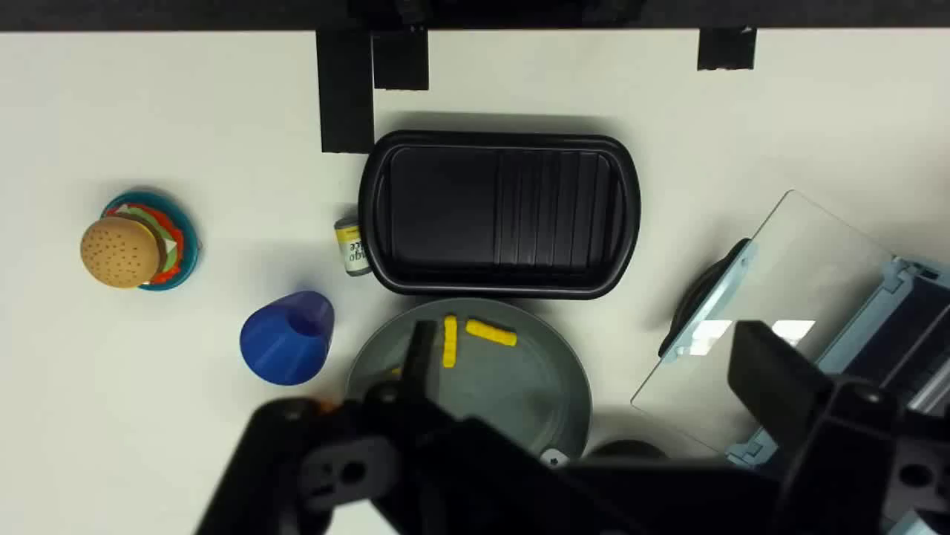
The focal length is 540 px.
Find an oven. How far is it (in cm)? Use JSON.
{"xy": [895, 338], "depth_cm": 49.2}
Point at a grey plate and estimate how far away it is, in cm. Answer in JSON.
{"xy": [511, 383], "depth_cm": 58.1}
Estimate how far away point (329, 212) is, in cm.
53.8
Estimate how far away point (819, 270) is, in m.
0.541
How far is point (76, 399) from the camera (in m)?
0.604
